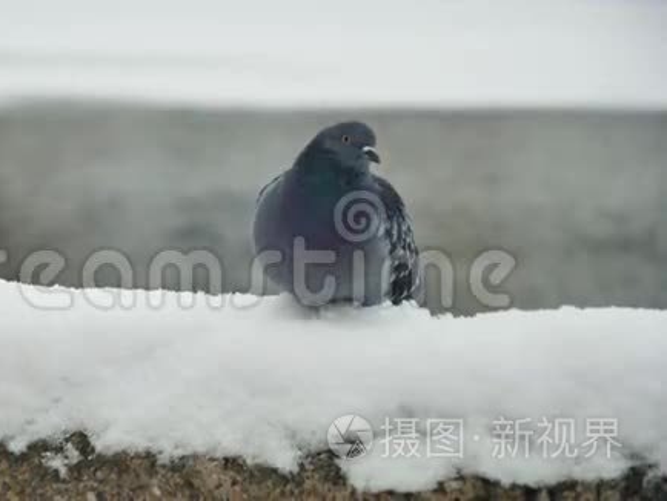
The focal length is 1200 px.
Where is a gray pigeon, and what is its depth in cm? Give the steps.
Position in the image: (337, 225)
Edges: (311, 140), (361, 305)
Apparent span = √((361 − 311)² + (305 − 140)²) = 172 px
Actual span ≈ 17.0 cm
Depth = focal length × actual span ÷ apparent span = 1200 × 17.0 ÷ 172 = 118.6 cm
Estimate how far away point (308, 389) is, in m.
0.985
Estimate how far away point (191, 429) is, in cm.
97.3
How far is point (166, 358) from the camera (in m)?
1.011
